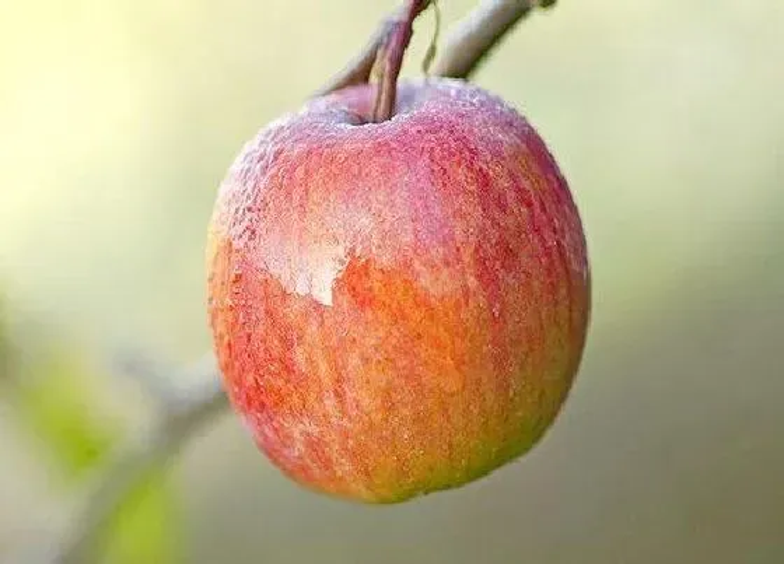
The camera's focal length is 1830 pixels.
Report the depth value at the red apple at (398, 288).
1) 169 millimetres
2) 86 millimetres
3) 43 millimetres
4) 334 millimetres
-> 4)
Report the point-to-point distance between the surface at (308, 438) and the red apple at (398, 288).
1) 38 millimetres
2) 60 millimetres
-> 1)
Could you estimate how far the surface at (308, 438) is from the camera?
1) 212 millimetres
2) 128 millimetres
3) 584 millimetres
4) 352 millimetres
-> 4)
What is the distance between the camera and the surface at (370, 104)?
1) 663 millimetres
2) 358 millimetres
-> 2)
